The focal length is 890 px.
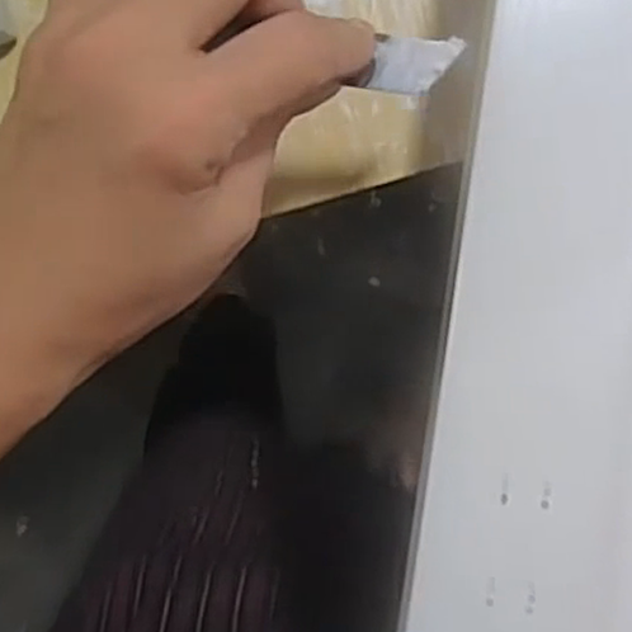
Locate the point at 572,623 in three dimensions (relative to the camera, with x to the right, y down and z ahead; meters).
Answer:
(0.075, 0.089, 0.298)

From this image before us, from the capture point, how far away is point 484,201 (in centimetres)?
27.8

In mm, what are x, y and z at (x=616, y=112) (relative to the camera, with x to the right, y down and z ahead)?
(90, -62, 272)

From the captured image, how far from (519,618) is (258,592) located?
0.270 metres

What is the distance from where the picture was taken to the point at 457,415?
0.288m

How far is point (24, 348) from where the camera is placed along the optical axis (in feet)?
0.714

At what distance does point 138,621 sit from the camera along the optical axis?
508mm

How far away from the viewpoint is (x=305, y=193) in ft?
1.152

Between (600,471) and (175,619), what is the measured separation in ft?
0.971

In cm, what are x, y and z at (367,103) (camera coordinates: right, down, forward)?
(2.0, -8.4, 34.7)

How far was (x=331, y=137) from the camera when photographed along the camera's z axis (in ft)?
1.141

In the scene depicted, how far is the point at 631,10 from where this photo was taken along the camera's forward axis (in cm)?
26.7

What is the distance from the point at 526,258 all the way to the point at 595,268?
0.068ft

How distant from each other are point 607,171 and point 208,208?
12.8 cm

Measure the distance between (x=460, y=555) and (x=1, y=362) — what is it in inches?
6.05

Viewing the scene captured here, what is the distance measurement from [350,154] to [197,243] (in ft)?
0.481

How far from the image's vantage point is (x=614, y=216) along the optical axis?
278 millimetres

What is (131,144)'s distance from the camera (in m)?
0.191
